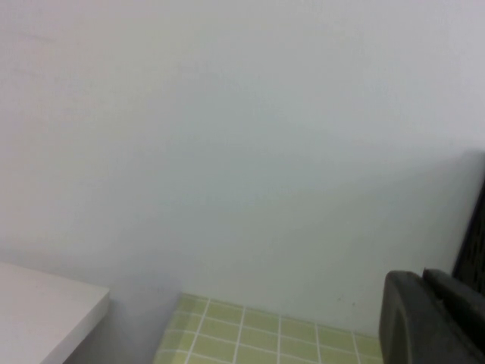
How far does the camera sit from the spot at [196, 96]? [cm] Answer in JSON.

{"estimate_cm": 57.1}

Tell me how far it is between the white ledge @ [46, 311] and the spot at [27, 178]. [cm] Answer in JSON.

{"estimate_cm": 17.8}

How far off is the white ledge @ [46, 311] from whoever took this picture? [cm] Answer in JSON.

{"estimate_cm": 55.4}

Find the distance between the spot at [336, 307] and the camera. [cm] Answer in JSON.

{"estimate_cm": 63.1}

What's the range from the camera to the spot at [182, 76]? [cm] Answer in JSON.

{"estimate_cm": 56.6}

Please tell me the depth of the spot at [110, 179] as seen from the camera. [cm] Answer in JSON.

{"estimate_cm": 60.6}

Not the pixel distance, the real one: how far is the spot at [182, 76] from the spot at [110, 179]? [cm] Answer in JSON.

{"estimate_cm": 16.5}

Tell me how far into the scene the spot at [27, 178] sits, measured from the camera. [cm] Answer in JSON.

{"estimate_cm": 61.3}

